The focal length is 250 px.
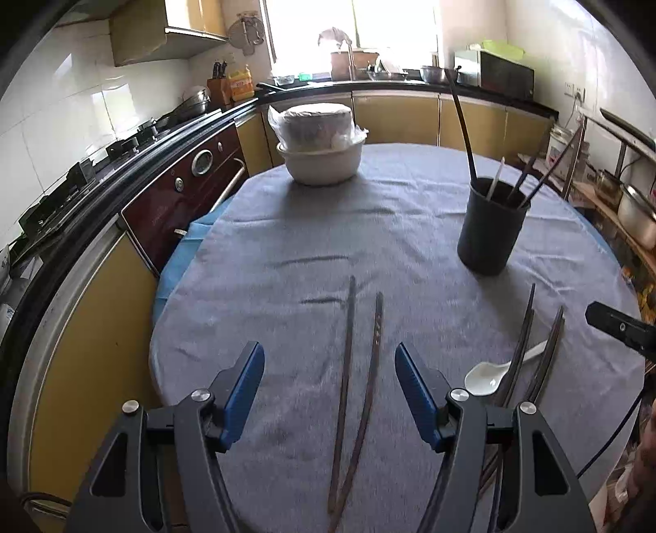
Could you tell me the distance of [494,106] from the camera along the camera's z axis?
0.843 m

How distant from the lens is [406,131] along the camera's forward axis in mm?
1015

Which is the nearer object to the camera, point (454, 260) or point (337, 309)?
point (337, 309)

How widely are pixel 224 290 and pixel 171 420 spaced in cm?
26.1

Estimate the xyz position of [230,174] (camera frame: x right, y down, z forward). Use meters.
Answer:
(-0.286, -0.312, 0.651)

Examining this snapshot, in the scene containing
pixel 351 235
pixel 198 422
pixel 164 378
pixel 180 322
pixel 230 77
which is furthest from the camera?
pixel 230 77

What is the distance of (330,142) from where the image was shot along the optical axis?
39.9 centimetres

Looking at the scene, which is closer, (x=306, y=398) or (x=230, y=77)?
(x=306, y=398)

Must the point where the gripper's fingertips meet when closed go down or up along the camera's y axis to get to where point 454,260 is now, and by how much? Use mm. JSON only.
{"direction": "up", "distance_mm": 61}

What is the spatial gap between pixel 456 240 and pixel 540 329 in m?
0.174

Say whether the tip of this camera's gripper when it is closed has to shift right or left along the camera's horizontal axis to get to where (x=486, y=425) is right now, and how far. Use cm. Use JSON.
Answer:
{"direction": "right", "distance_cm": 4.9}

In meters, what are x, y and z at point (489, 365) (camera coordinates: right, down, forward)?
(0.156, 0.081, 0.198)

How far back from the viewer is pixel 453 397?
7.2 centimetres

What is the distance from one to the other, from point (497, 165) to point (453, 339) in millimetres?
582

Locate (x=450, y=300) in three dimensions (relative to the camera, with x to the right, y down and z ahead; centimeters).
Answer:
(13.8, 2.1, 26.0)

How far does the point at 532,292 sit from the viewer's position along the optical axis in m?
0.246

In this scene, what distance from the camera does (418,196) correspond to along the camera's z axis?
417 millimetres

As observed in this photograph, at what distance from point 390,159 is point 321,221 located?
1.015ft

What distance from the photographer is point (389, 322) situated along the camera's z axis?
0.828 ft

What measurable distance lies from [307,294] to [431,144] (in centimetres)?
116.7

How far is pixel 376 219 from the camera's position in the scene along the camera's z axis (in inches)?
14.94

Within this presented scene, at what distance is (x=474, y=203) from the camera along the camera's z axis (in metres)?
0.239

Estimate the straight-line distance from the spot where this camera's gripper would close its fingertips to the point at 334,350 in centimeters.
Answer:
11.3

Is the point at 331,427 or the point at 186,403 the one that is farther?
the point at 331,427

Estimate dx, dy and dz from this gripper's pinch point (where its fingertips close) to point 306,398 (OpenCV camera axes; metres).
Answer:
(-0.019, 0.070, 0.077)

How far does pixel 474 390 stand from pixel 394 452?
0.089 meters

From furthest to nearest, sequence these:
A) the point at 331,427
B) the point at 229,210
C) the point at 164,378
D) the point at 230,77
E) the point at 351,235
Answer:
the point at 230,77 > the point at 229,210 > the point at 351,235 > the point at 164,378 > the point at 331,427
